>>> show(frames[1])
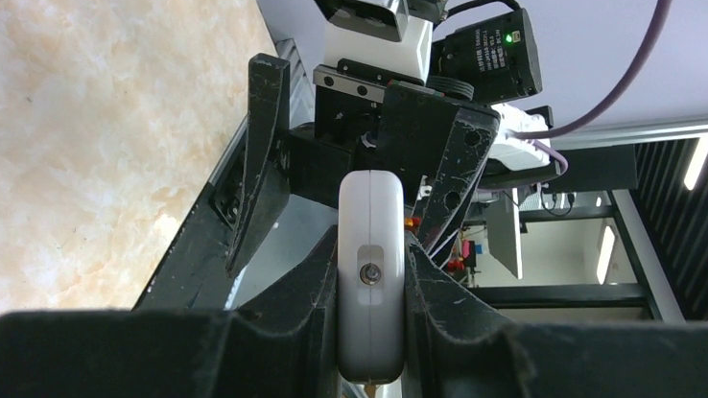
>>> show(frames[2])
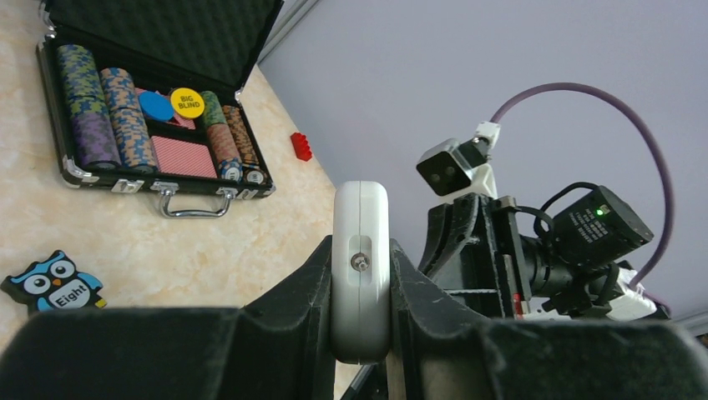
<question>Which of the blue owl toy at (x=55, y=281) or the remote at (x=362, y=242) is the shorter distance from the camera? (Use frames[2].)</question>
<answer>the remote</answer>
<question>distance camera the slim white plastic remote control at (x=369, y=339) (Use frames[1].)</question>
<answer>9.5 cm</answer>
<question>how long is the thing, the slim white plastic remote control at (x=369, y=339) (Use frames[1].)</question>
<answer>5.1 cm</answer>
